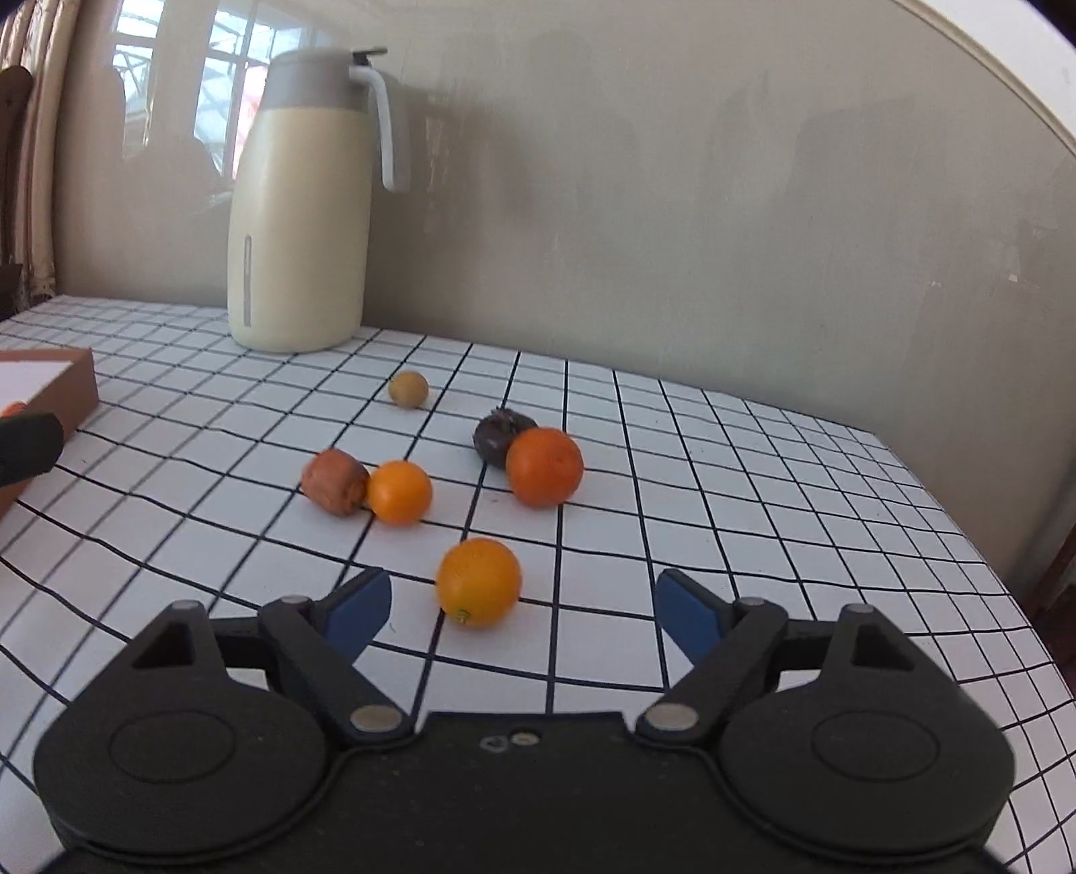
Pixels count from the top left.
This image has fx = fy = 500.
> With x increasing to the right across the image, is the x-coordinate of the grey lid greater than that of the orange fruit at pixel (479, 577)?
No
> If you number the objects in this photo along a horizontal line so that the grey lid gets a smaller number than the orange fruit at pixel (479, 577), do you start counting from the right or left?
Left
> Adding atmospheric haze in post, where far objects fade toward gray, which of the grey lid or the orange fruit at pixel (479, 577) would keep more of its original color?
The orange fruit
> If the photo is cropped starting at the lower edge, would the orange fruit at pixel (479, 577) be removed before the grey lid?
Yes
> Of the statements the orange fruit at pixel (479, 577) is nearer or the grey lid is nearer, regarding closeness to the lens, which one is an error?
The grey lid is nearer
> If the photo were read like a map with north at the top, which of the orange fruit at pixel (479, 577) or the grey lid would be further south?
The orange fruit
